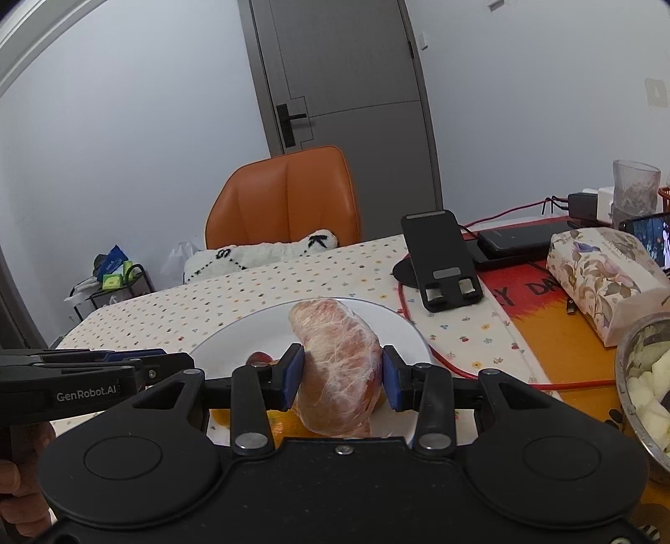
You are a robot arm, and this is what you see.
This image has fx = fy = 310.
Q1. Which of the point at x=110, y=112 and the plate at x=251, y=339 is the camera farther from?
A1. point at x=110, y=112

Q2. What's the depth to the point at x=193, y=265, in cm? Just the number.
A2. 81.2

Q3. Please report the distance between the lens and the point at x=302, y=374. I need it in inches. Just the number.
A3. 5.0

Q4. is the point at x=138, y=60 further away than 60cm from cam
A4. Yes.

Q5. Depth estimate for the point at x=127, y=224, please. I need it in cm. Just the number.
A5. 162.1

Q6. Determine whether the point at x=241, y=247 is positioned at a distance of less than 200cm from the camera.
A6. Yes.

